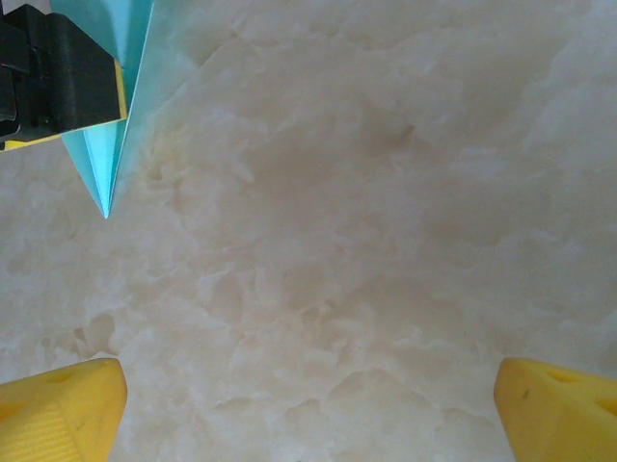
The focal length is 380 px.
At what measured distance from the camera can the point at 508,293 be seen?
0.142 meters

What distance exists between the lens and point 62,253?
271 mm

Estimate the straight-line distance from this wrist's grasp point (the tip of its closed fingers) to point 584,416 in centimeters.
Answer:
5.5

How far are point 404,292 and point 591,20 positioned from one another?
0.417 ft

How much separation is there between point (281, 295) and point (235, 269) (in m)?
0.031

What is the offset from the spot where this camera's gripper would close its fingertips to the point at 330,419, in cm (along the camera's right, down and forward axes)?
(0.9, 4.5, 7.1)

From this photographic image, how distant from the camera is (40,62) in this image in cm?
18.7

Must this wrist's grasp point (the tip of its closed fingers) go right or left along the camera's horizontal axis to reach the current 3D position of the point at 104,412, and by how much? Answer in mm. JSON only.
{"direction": "left", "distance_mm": 47}

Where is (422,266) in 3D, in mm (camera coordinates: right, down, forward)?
(47, 13, 158)

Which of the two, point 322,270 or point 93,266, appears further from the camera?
point 93,266

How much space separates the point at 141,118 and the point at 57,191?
0.315 ft

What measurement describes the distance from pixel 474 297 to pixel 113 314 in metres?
0.210

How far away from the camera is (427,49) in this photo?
172mm

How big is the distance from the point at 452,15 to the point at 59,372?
197 millimetres

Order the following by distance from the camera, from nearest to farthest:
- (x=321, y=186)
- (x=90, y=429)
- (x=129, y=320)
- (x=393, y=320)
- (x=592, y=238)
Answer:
(x=90, y=429) < (x=592, y=238) < (x=393, y=320) < (x=321, y=186) < (x=129, y=320)

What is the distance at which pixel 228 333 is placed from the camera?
0.641 feet

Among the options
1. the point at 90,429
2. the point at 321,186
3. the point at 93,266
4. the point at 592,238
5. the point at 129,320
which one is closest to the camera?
the point at 90,429

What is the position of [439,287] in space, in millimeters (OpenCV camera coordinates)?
(53, 21, 153)

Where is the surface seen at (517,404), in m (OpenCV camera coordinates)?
(0.047, 0.038, 0.085)

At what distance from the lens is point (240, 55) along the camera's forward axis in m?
0.223

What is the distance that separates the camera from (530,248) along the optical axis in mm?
141

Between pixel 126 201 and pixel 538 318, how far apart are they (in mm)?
238

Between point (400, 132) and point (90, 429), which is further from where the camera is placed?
point (400, 132)

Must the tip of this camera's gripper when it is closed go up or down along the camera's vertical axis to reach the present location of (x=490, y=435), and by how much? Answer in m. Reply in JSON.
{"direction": "down", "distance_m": 0.038}

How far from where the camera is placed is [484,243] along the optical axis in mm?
148

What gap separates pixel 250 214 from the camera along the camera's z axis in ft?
0.661
